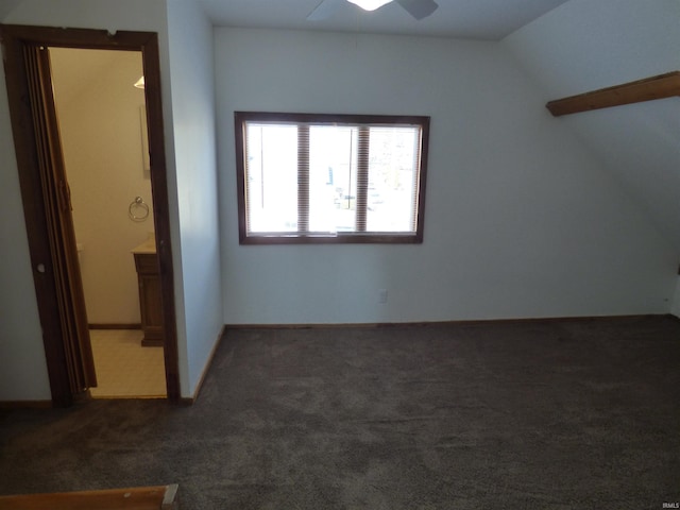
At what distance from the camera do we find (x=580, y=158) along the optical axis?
3.79 metres

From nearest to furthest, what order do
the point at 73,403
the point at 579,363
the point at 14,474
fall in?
the point at 14,474 < the point at 73,403 < the point at 579,363

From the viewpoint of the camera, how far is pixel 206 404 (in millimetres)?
2703

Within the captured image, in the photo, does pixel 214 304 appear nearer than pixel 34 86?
No

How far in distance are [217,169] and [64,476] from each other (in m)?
2.36

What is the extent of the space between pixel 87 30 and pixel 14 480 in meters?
2.31

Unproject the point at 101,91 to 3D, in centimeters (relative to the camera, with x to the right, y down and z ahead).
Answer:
(-202, -138, 348)

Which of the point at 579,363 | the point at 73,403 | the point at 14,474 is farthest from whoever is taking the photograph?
the point at 579,363

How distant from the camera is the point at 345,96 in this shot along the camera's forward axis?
3.48m

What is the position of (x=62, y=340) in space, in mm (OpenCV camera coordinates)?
(-1711, 527, 2525)

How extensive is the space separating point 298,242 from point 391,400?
1.61 metres

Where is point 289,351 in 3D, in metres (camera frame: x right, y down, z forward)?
(-0.43, 0.81, 3.47)

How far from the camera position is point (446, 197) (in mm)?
3756

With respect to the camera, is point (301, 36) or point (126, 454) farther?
point (301, 36)

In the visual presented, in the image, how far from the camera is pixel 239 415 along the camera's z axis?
2.59 meters

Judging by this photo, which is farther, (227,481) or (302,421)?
(302,421)

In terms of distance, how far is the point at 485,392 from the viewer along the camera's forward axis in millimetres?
2914

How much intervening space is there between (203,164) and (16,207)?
1.16 m

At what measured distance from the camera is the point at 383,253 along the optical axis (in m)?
3.82

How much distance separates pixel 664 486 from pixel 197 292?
2.91 meters

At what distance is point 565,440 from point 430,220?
2.03 metres

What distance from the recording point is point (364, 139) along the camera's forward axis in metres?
3.58

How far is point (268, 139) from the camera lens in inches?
139
